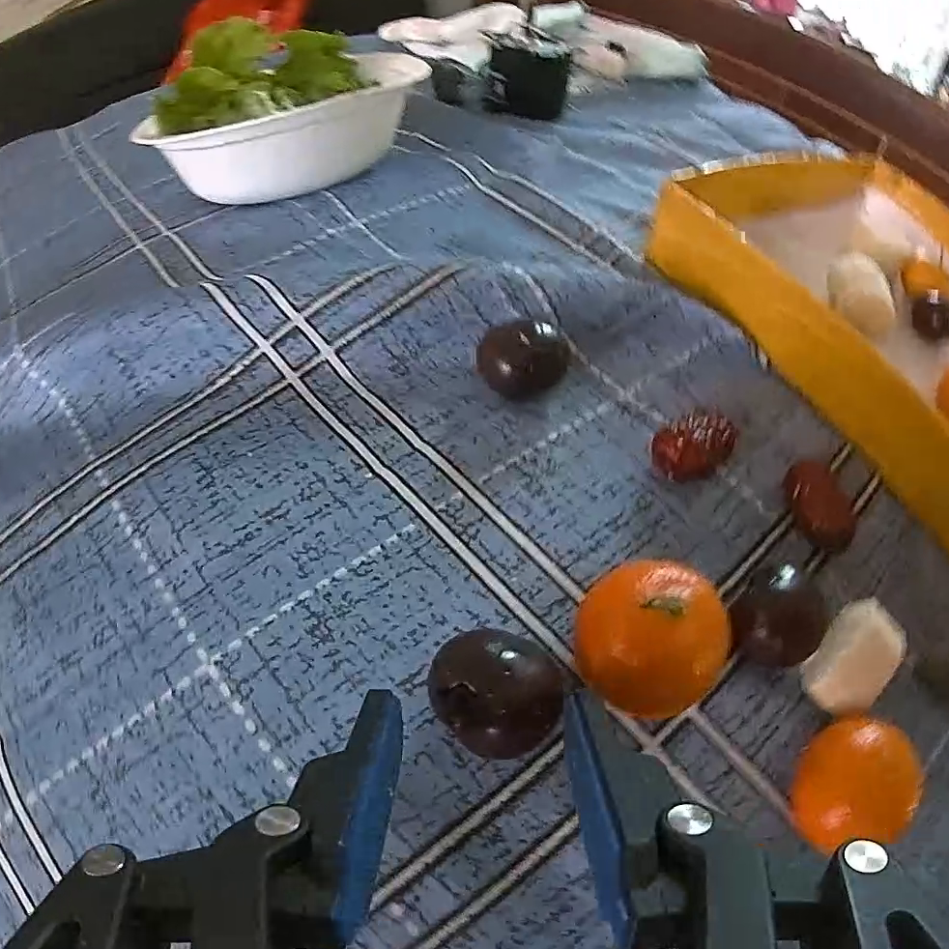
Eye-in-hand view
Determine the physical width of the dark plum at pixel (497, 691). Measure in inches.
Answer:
1.2 in
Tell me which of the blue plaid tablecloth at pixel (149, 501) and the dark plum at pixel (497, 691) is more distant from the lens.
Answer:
the blue plaid tablecloth
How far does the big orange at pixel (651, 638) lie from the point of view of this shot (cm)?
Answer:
12.2 cm
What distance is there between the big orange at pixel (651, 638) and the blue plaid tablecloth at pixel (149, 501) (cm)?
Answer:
14.6 cm
